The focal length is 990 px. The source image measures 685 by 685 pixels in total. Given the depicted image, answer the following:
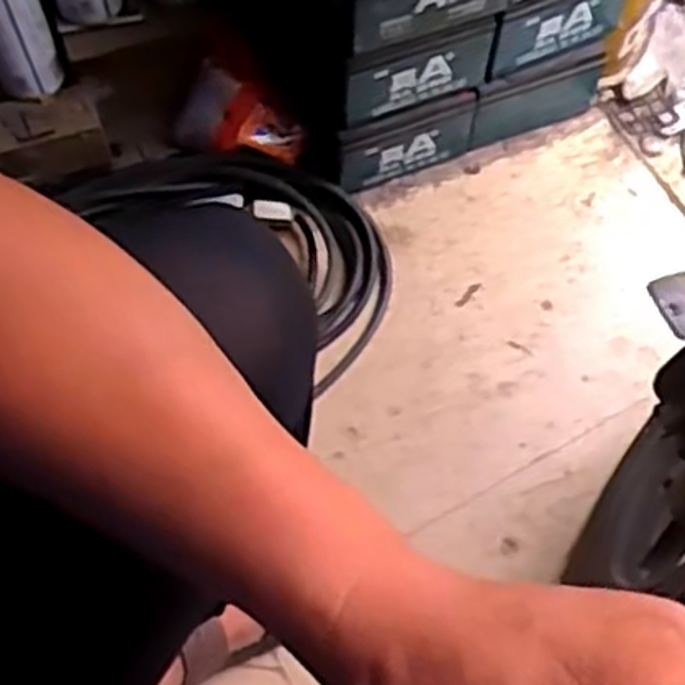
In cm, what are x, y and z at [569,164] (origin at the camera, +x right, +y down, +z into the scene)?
(25.0, -19.5, 109.3)

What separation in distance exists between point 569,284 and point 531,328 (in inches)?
2.61

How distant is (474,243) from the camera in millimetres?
1054

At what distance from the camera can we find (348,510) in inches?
12.27

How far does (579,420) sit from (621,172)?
0.306m

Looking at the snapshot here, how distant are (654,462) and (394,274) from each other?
0.322 m

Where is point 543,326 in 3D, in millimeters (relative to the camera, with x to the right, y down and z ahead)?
(204, -16, 1003)

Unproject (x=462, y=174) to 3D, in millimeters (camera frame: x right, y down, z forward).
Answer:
(132, -183, 1089)

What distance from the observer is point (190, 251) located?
0.430 meters

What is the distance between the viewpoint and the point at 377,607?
0.278 meters

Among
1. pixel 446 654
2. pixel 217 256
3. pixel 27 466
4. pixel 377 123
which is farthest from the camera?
pixel 377 123

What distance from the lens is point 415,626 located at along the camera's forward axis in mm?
269

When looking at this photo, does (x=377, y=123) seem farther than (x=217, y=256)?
Yes

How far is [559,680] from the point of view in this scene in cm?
24.2

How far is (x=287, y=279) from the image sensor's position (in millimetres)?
431

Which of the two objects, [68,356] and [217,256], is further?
[217,256]

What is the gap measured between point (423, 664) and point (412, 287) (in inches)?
30.46

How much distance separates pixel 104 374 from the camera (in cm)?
32.9

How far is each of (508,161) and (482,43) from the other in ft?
0.532

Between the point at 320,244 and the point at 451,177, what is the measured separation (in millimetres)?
164

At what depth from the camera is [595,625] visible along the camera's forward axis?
0.249 metres

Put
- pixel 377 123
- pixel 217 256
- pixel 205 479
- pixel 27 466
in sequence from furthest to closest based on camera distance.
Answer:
pixel 377 123, pixel 217 256, pixel 27 466, pixel 205 479

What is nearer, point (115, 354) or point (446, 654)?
point (446, 654)
